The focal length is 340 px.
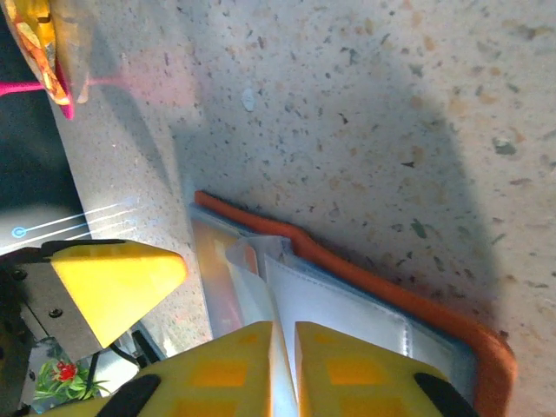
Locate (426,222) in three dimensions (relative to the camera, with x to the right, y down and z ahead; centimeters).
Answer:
(3.5, 0.3, 8.1)

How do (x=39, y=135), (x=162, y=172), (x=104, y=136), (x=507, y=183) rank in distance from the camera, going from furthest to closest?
(x=39, y=135), (x=104, y=136), (x=162, y=172), (x=507, y=183)

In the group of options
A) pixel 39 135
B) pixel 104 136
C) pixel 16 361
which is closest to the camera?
pixel 16 361

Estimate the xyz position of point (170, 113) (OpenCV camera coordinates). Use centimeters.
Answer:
(-5.5, -5.0, 17.2)

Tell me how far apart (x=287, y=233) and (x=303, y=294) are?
2.2 centimetres

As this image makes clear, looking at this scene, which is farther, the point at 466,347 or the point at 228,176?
the point at 228,176

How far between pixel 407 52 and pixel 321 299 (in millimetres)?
71

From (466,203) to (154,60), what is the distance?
0.520 feet

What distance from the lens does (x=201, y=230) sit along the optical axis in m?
0.170

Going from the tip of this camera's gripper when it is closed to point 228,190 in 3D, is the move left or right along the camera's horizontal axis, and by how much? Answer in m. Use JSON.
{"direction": "left", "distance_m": 0.023}

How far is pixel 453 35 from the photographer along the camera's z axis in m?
0.064

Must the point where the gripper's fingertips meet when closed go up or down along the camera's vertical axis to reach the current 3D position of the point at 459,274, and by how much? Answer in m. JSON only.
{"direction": "up", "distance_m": 0.020}

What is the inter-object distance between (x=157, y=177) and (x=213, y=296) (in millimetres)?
86

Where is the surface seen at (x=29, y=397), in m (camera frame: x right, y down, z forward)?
(-0.117, 0.087, 0.158)

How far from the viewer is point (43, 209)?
1.759 feet

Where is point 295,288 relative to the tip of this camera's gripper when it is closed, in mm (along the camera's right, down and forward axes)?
(4, -9, 20)

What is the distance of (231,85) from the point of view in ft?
0.409

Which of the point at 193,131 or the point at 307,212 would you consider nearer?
the point at 307,212

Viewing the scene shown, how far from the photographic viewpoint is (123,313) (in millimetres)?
181

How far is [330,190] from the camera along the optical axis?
10.2 cm

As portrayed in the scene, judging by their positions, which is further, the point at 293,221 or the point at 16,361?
the point at 16,361

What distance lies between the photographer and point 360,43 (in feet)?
0.262

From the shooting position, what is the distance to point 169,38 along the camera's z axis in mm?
149

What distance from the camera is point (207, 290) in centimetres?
18.7

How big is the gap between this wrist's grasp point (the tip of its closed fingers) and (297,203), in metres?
0.044

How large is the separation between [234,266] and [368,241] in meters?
0.063

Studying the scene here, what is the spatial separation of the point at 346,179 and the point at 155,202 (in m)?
0.172
